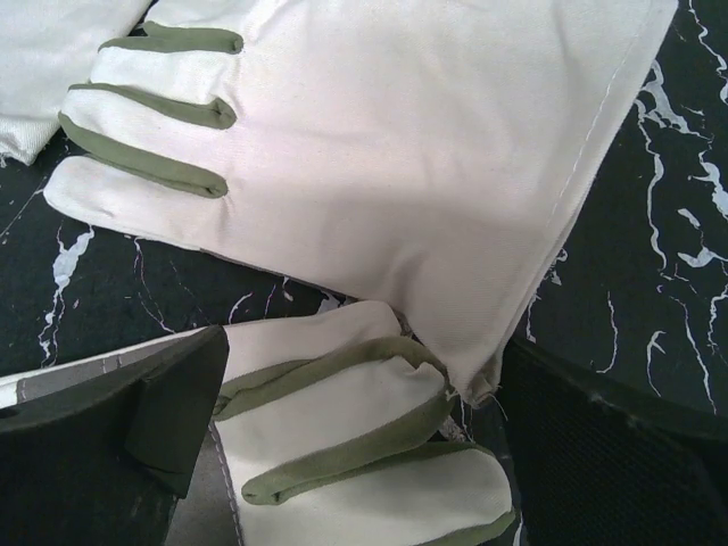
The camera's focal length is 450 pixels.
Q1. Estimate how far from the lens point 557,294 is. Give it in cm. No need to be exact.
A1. ~19 centimeters

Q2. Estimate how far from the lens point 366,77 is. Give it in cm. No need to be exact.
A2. ~18 centimeters

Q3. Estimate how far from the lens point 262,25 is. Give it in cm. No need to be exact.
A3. ~20 centimeters

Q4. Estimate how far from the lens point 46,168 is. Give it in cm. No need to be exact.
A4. ~22 centimeters

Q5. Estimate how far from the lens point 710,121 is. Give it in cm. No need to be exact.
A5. ~23 centimeters

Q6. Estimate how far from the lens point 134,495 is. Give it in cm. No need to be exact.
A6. ~9 centimeters

